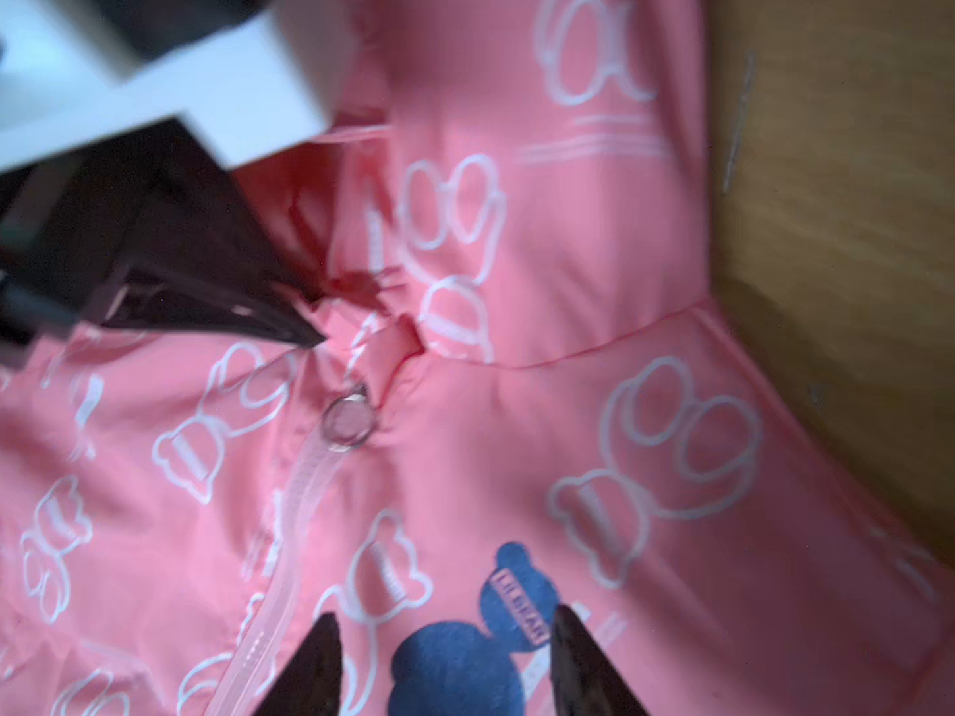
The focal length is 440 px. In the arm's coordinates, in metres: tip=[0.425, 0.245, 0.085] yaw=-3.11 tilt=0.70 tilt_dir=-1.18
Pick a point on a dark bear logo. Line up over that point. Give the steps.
Dark bear logo: at (471, 671)
Spot straight below the gripper: (480, 572)
Offset right in the image ≈ -0.003 m
Offset up in the image ≈ -0.029 m
Image right, in the arm's axes = (cos(yaw), sin(yaw)) = (cos(-3.11), sin(-3.11)) = (-1.000, -0.032)
Image up, in the arm's axes = (-sin(yaw), cos(yaw)) = (0.032, -1.000)
Move = offset right · image right + offset up · image up = -0.003 · (-1.000, -0.032) + (-0.029) · (0.032, -1.000) = (0.002, 0.029) m
Target = tip + move = (0.425, 0.245) + (0.002, 0.029) = (0.427, 0.274) m
Distance to move = √(0.002² + 0.029²) = 0.029 m
Already lined up (within 0.02 m)? 0.029 ≥ 0.02, so no
